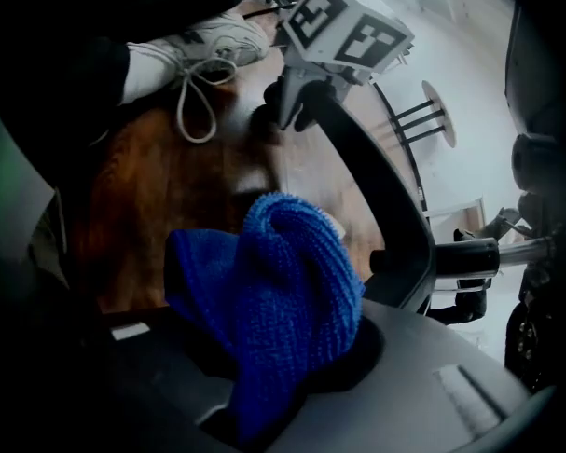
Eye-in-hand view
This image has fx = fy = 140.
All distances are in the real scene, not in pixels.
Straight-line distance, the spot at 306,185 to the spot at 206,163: 16.5 cm.
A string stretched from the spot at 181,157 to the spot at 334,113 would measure 19.4 cm.
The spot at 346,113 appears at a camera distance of 12.5 cm.
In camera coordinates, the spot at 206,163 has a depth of 15.5 cm.
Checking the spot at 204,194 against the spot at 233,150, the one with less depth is the spot at 204,194.
